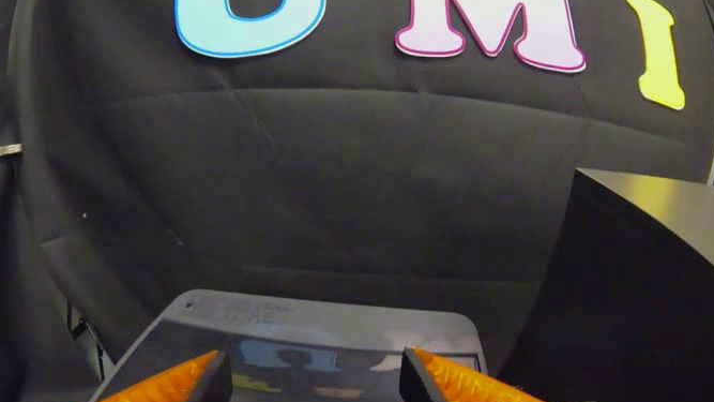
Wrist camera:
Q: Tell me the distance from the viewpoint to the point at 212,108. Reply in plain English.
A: The distance from the camera to the point at 212,108 comes out to 57.3 centimetres.
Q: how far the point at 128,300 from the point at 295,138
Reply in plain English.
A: The point at 295,138 lies at a distance from the point at 128,300 of about 70.1 centimetres.
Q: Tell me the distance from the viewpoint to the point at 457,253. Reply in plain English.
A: Measured from the camera, the point at 457,253 is 64.6 centimetres away.
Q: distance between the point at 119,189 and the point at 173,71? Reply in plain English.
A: The real-world distance between the point at 119,189 and the point at 173,71 is approximately 32.6 centimetres.
